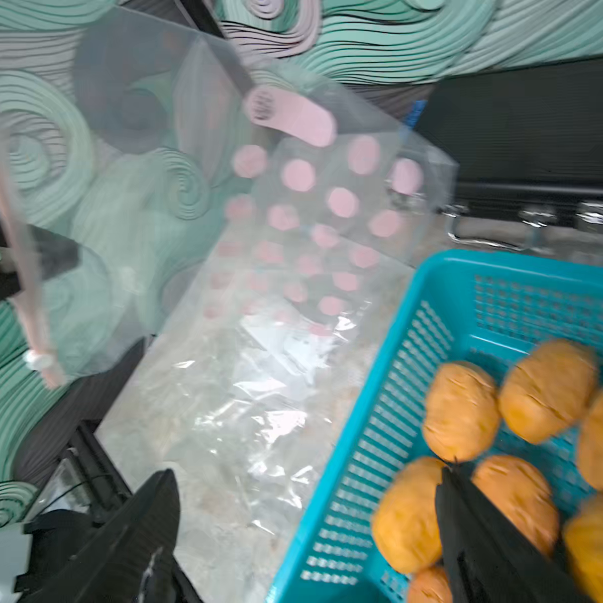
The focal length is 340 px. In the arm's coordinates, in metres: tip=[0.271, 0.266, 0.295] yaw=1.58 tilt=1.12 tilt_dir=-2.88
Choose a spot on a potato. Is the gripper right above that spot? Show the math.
Potato: pixel (405, 526)
Going straight down, the gripper lands at: (454, 531)
Error right in the image: about -0.032 m
Error up in the image: about 0.002 m
Image right, in the arm's axes = (cos(yaw), sin(yaw)) = (cos(1.58), sin(1.58)) = (-0.009, 1.000)
Image up, in the arm's axes = (-sin(yaw), cos(yaw)) = (-1.000, -0.009)
Move = error right * image right + error up * image up = -0.032 * (-0.009, 1.000) + 0.002 * (-1.000, -0.009) = (-0.002, -0.032) m
New position = tip + move = (0.271, 0.266) + (-0.002, -0.032) = (0.269, 0.234) m
Length of the move = sqrt((-0.002)^2 + (-0.032)^2) = 0.032 m
Lined up (within 0.02 m)? 0.032 >= 0.02, so no
